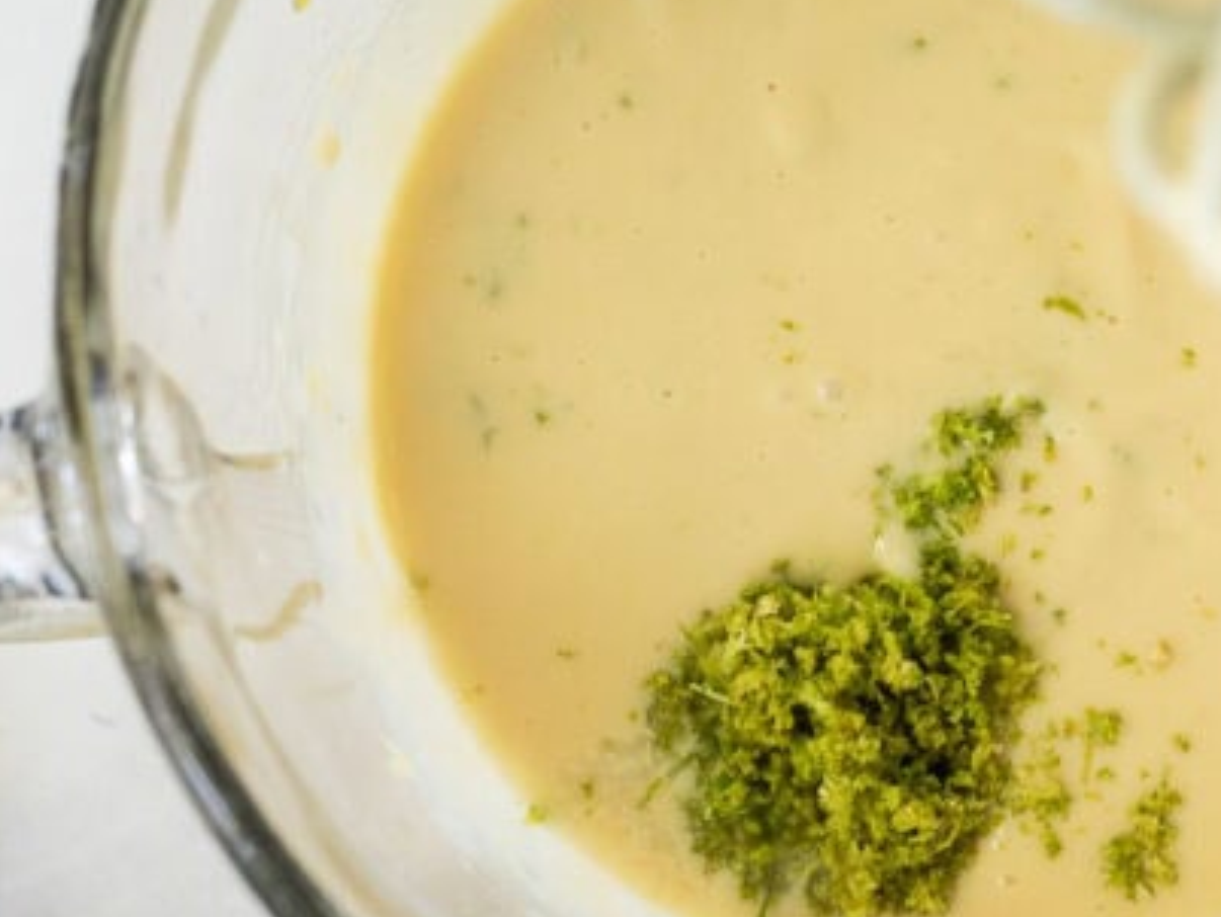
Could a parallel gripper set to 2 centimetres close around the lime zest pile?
No
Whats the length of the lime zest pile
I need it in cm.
6.8
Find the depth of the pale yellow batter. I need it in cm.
46.7
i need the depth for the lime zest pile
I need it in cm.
45.3
